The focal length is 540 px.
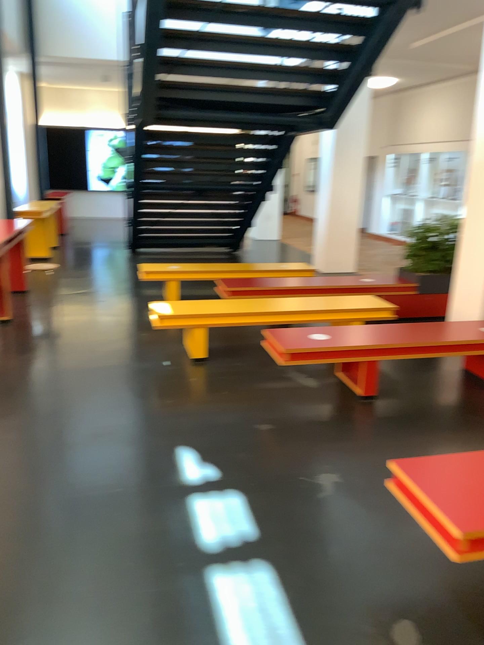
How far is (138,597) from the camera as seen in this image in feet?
6.87

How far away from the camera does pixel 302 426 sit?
3572 millimetres

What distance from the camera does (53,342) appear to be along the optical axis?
4.95 meters

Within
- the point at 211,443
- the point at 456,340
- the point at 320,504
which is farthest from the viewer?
the point at 456,340

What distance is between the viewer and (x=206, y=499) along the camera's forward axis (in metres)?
2.73

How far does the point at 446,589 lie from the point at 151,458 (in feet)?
5.45

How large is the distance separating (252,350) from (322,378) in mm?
818

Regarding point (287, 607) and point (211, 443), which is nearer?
point (287, 607)

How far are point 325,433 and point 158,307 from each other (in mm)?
2003

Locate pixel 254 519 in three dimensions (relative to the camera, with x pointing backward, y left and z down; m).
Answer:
(-2.59, -0.07, 0.98)

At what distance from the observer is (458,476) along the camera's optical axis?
2.14 meters

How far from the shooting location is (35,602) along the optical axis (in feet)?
6.72

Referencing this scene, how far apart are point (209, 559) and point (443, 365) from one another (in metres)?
3.10

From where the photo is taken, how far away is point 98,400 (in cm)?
383

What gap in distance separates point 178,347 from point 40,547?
2.70 m

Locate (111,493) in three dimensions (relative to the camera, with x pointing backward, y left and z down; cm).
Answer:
(-274, 67, 91)

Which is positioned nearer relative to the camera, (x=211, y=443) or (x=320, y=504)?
(x=320, y=504)

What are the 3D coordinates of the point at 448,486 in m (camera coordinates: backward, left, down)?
(-2.09, -0.81, 0.67)

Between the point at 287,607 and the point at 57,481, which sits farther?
the point at 57,481

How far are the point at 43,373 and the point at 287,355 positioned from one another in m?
1.98

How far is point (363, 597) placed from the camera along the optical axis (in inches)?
84.0

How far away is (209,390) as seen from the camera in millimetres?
4074

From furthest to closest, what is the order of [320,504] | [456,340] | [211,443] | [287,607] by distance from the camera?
[456,340] > [211,443] > [320,504] > [287,607]
